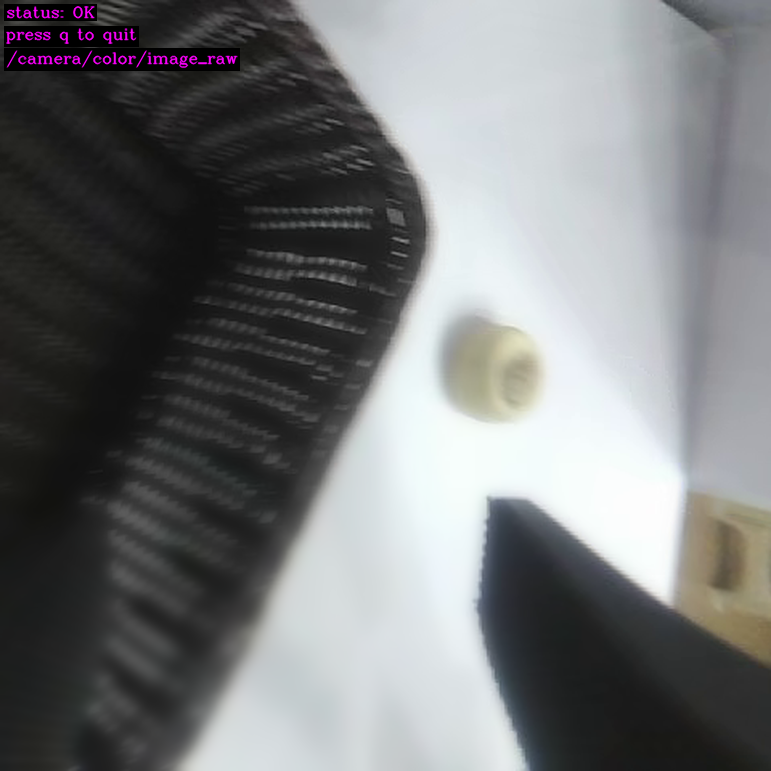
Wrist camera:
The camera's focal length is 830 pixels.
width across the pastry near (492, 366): 0.06 meters
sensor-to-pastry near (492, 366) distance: 0.52 meters
